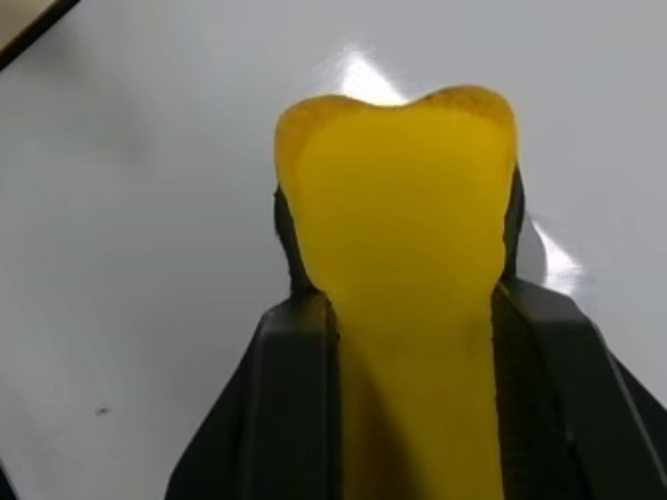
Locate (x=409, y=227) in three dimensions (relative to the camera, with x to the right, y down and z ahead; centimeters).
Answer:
(0.9, -0.3, 9.7)

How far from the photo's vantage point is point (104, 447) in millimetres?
140

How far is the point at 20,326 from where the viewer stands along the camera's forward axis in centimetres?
15.2

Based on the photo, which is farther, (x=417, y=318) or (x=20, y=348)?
(x=20, y=348)

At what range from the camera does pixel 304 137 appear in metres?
0.099

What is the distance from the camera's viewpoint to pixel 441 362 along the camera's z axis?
0.096m

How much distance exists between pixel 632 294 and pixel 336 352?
2.25 inches

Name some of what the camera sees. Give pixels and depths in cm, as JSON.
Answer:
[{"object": "eraser", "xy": [401, 264], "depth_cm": 9.7}]

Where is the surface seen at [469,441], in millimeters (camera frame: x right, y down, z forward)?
(16, 23, 95)

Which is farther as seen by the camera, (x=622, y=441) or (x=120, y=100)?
(x=120, y=100)

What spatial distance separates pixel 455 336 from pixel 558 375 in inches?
0.95

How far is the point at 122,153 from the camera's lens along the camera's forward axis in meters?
0.155

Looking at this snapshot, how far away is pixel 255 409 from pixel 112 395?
0.078 meters

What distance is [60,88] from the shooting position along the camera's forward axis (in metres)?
0.164

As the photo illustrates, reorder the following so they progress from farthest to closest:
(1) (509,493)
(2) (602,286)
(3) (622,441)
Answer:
(2) (602,286), (1) (509,493), (3) (622,441)

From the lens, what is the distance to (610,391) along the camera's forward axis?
71mm

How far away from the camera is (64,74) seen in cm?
16.5

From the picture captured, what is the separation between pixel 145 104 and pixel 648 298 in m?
0.101
